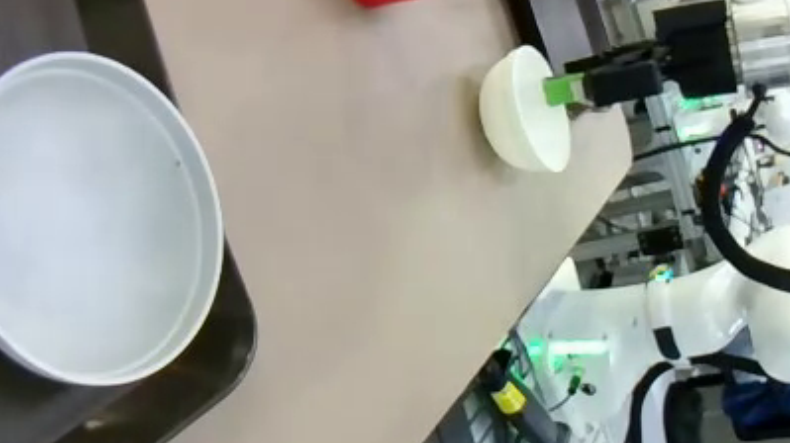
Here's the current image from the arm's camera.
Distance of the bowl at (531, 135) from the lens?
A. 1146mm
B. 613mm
B

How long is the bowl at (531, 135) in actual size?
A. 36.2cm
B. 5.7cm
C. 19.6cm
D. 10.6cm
D

